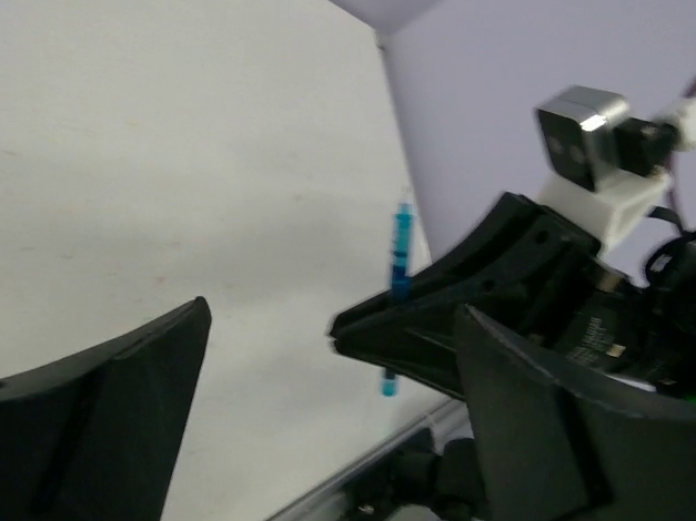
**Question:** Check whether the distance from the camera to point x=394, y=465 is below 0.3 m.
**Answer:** no

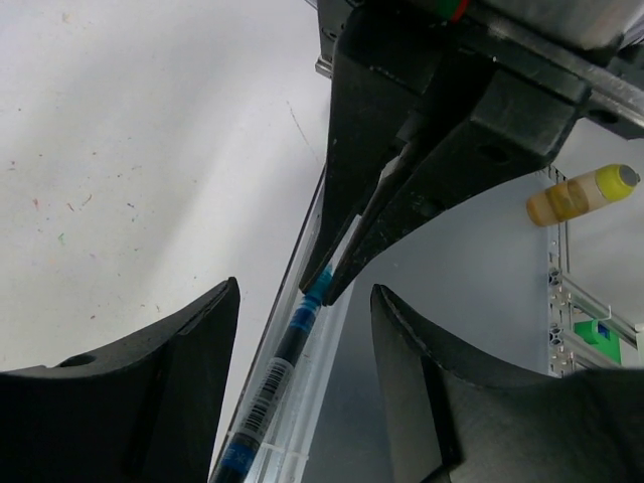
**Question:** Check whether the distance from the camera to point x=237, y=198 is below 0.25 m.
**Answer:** no

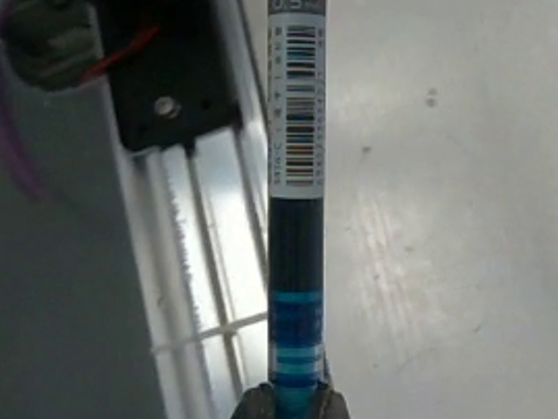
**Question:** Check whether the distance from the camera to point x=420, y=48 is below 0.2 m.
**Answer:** no

